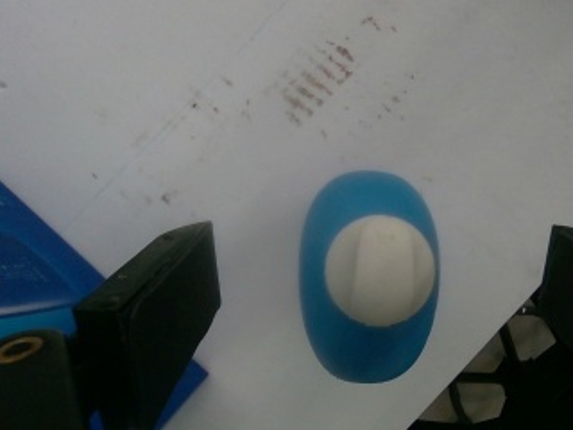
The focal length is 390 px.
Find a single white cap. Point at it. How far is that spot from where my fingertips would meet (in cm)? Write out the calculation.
Where the fingertips would meet: at (371, 241), depth: about 11.4 cm
Single white cap: at (380, 269), depth: about 10.6 cm
Forward = object depth - fingertip depth = 10.6 - 11.4 = -0.8 cm
Right of the fingertips: about 0.2 cm
Down from the fingertips: about 0.7 cm
Straight-line distance = sqrt(forward^2 + right^2 + down^2) = sqrt((-0.8)^2 + 0.2^2 + 0.7^2) = 1.1 cm
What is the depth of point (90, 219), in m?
0.298
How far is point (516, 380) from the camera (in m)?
0.801
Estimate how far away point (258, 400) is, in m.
0.298
